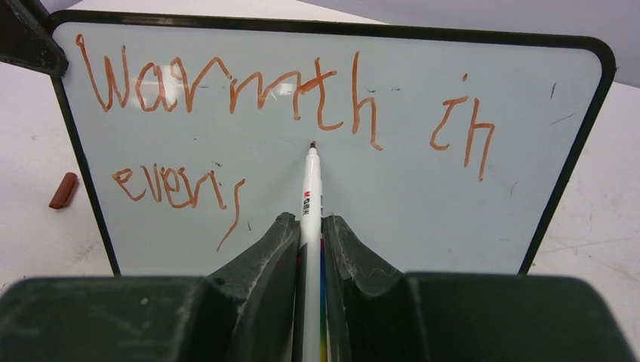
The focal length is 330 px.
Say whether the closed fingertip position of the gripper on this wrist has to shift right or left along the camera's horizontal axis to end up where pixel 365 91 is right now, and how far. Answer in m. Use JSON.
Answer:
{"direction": "right", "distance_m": 0.028}

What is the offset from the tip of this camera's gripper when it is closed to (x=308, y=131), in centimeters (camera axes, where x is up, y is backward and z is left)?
(4.5, -3.4, 0.2)

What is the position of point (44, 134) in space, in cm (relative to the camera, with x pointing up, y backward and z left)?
(5.6, -39.5, 33.4)

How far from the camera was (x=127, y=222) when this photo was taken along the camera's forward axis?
0.740ft

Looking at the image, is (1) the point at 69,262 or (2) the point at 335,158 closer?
(2) the point at 335,158

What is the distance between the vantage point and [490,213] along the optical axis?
0.20 meters

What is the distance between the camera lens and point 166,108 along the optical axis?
0.18m

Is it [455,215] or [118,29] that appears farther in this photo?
[455,215]

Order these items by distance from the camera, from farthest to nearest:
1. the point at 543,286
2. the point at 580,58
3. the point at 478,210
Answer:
1. the point at 478,210
2. the point at 580,58
3. the point at 543,286

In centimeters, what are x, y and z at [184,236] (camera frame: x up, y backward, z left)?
(-3.9, -22.8, 9.3)

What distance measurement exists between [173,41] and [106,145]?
8.1cm

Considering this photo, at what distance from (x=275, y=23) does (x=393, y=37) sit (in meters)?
0.06

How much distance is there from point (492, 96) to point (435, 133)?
33 millimetres

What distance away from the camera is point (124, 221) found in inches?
8.86

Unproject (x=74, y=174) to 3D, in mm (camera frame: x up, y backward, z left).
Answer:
(6, -351, 264)

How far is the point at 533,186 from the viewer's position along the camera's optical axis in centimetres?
18.7

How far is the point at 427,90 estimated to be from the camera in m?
0.17

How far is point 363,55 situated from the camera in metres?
0.16

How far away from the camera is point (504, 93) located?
0.539 feet

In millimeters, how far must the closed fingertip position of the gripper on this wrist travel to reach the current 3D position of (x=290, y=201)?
59

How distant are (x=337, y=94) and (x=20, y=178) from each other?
38.5 centimetres

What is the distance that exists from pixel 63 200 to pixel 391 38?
353mm

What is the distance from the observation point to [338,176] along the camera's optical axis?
0.20m

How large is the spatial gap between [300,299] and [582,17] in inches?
24.54

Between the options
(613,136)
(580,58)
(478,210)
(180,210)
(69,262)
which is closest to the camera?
(580,58)

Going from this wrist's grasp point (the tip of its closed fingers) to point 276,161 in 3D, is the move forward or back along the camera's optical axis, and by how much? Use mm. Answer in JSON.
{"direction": "forward", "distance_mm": 45}

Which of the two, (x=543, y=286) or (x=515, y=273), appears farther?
(x=515, y=273)
